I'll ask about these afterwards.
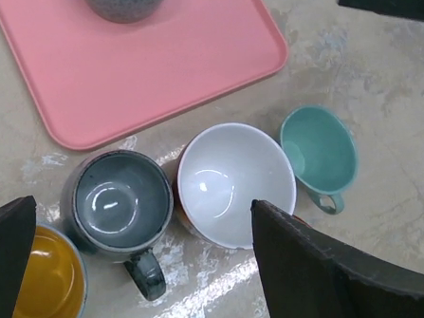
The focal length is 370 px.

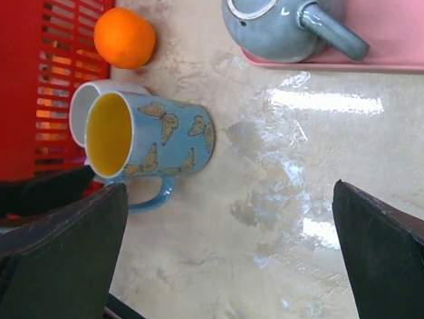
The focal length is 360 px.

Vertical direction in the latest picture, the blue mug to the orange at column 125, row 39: up.
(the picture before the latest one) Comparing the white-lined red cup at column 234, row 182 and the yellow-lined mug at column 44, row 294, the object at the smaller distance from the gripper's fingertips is the yellow-lined mug.
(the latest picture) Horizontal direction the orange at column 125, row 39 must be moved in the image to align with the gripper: right.
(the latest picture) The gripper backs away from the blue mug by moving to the right.
